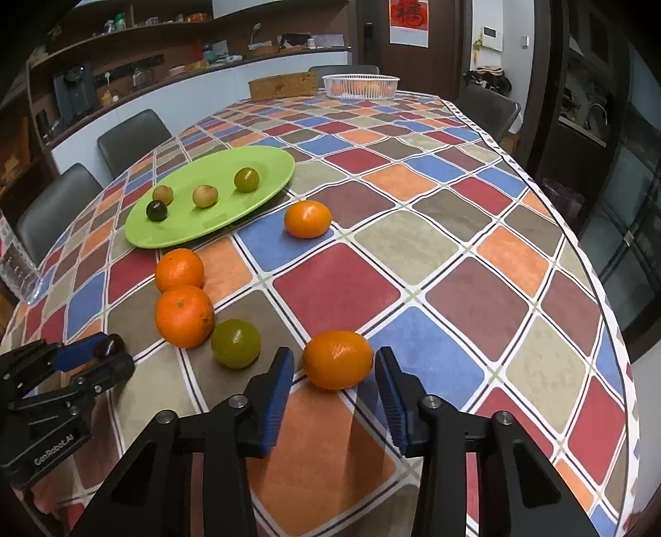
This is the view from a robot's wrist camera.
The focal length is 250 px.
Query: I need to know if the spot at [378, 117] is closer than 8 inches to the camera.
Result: No
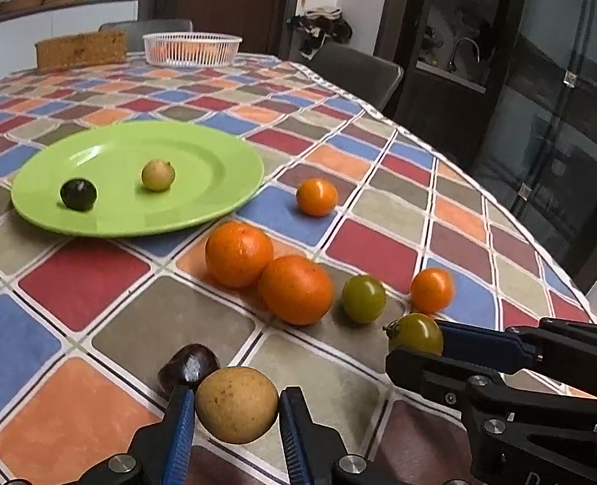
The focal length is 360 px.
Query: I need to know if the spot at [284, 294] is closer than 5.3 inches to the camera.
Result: No
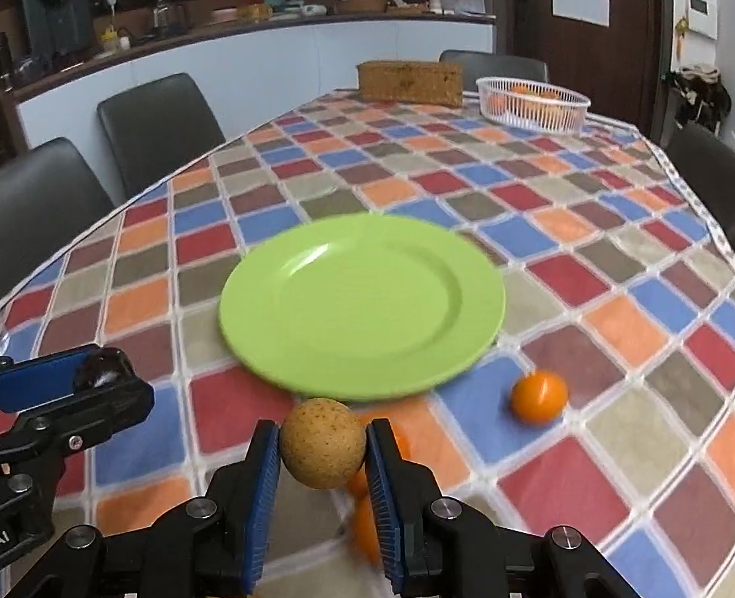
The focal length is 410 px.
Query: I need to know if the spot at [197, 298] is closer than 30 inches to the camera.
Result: Yes
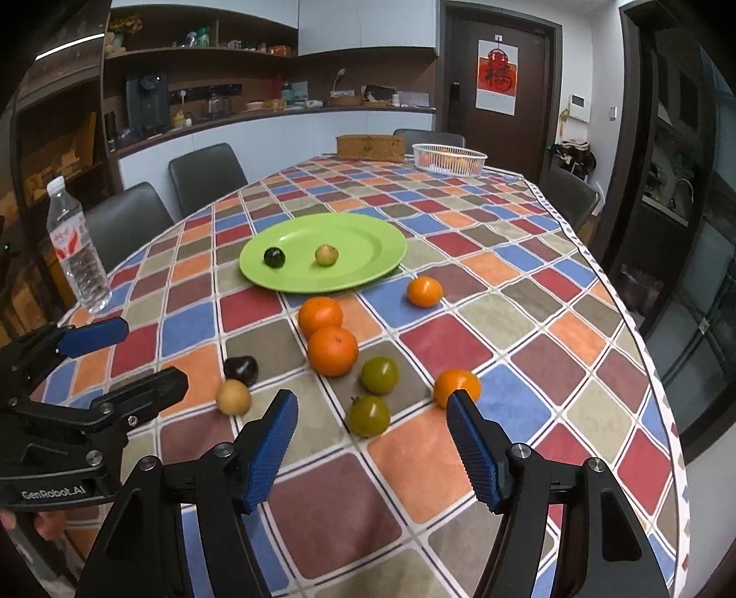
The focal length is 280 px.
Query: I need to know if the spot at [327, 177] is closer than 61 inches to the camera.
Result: Yes
